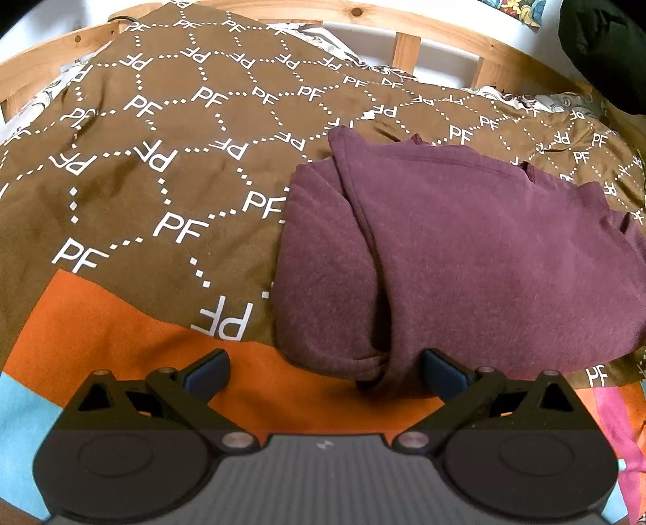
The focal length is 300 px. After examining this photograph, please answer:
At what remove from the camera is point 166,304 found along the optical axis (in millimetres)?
155

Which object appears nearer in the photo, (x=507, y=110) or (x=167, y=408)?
(x=167, y=408)

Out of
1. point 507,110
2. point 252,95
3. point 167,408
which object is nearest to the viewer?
point 167,408

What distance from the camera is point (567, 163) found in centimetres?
34.0

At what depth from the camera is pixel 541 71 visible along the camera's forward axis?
42.2 centimetres

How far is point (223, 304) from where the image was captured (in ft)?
0.565

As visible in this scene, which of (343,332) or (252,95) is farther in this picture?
(252,95)

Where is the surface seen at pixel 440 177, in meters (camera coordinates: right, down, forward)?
(0.109, -0.098, 0.261)

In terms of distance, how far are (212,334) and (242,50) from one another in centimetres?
37.0

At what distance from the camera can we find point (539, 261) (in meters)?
0.202

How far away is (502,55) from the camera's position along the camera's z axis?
0.417 metres

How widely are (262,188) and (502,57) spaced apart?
2.010 feet

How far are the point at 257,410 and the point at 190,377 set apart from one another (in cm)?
5.2

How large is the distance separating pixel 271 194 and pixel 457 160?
0.647 ft

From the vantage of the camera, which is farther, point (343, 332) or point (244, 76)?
point (244, 76)

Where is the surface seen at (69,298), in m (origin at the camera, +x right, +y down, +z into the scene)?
(-0.137, 0.010, 0.115)

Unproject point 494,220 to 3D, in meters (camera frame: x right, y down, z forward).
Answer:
(0.146, -0.052, 0.228)

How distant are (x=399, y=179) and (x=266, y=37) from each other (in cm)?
31.3

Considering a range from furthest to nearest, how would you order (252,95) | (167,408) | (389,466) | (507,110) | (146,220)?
1. (507,110)
2. (252,95)
3. (146,220)
4. (167,408)
5. (389,466)

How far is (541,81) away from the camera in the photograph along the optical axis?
0.443m

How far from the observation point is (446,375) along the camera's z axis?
0.371 ft

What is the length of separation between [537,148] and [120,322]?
522mm

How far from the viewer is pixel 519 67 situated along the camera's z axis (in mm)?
429
